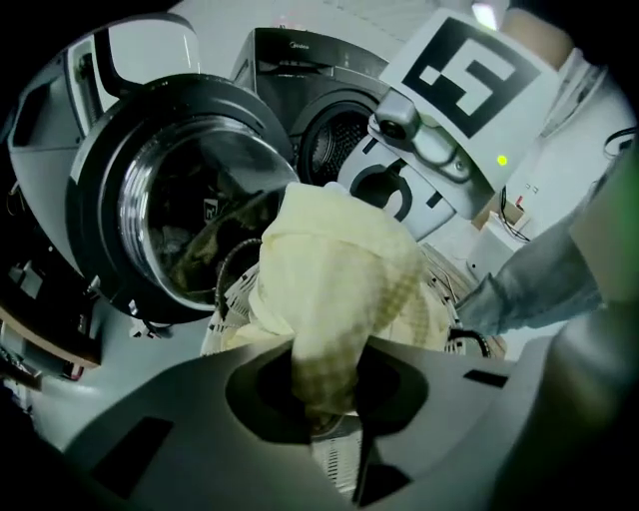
Of point column 277, row 152 and point column 266, row 140, the more remote from the camera is point column 266, row 140.
Relative to the camera, point column 239, row 314 sits at a depth of 22.5 cm.
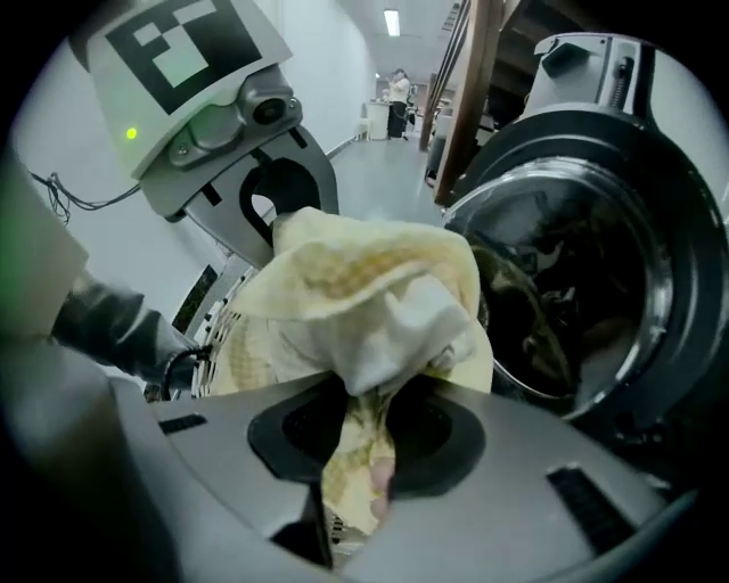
Of point column 343, row 132 and point column 403, row 317, the more remote from the camera is point column 343, row 132.
Relative to the camera, point column 361, row 328 sits at a depth of 9.2 cm.
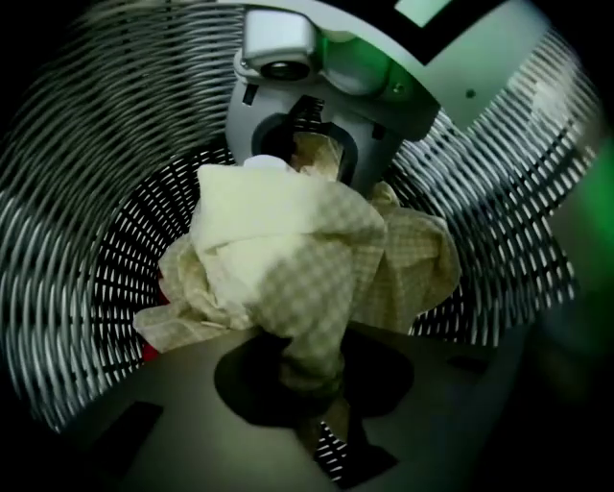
Relative to the camera, point column 331, row 114 sits at a depth of 6.1 cm.
